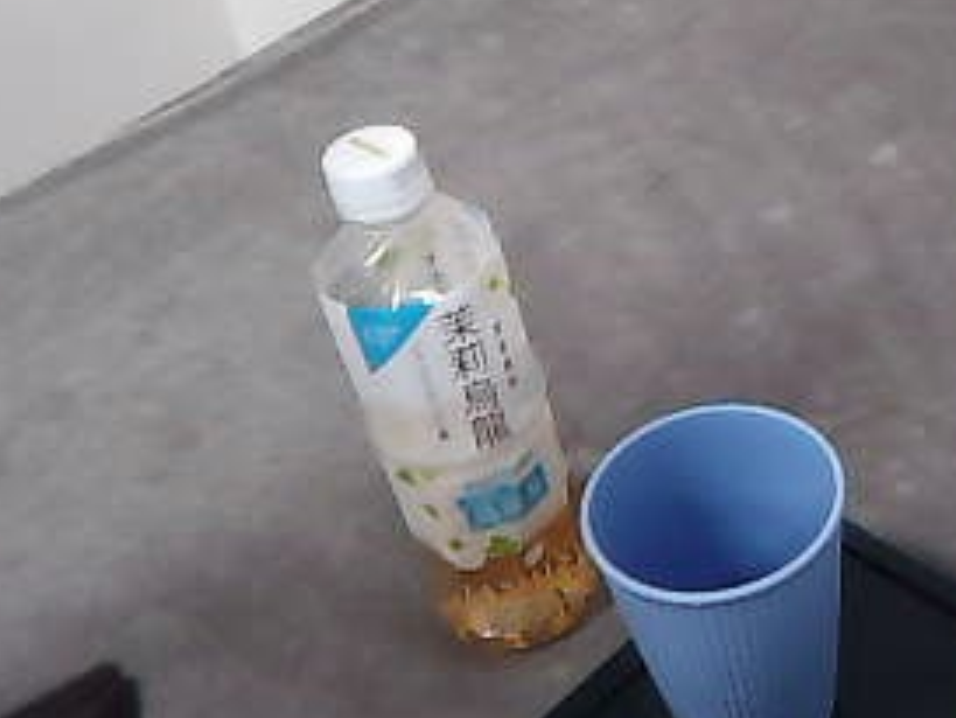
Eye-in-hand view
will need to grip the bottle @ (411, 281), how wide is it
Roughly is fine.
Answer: 58 millimeters
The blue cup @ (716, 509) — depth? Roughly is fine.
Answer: 532 millimeters
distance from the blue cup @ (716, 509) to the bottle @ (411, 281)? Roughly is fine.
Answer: 128 millimeters
